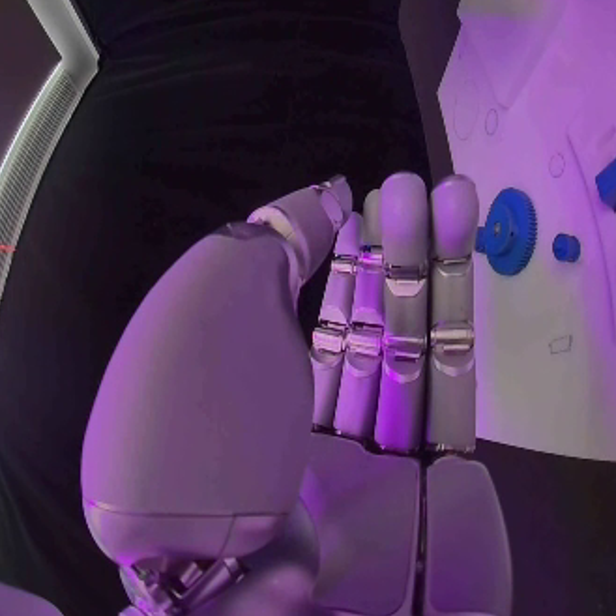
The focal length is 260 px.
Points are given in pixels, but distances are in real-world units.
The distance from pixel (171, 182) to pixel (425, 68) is 80.6 centimetres.
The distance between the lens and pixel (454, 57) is 24.5 centimetres.
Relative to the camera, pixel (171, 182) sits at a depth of 75.7 centimetres.
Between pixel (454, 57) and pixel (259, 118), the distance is 68.8 centimetres.
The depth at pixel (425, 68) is 35.6 centimetres.
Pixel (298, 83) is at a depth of 77.5 centimetres.
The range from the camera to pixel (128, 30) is 81.7 centimetres.
